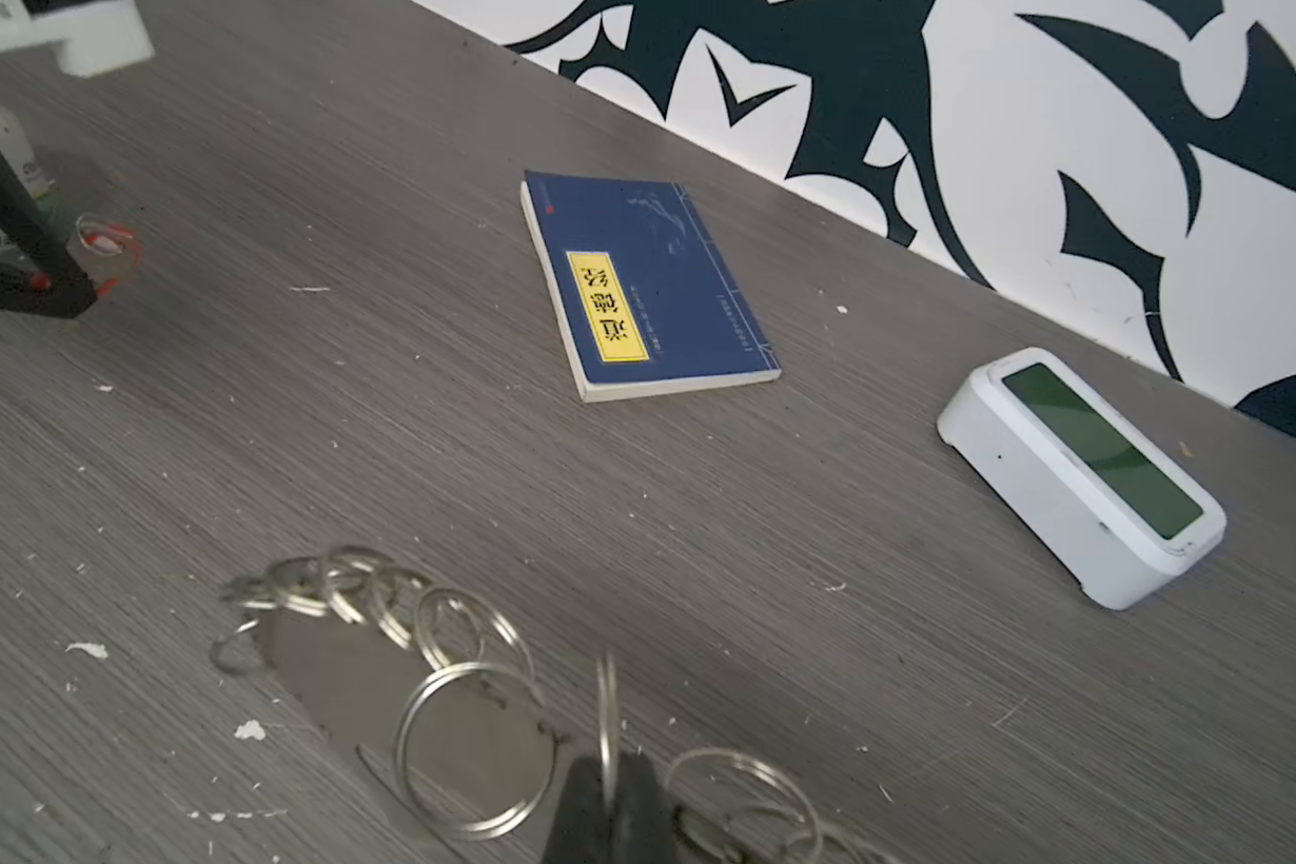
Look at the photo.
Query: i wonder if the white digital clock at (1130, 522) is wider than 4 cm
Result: yes
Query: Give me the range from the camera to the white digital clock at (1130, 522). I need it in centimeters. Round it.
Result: 36 cm
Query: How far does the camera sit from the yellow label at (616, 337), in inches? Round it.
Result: 17 in
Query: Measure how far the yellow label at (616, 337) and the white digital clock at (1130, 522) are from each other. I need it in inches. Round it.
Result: 11 in
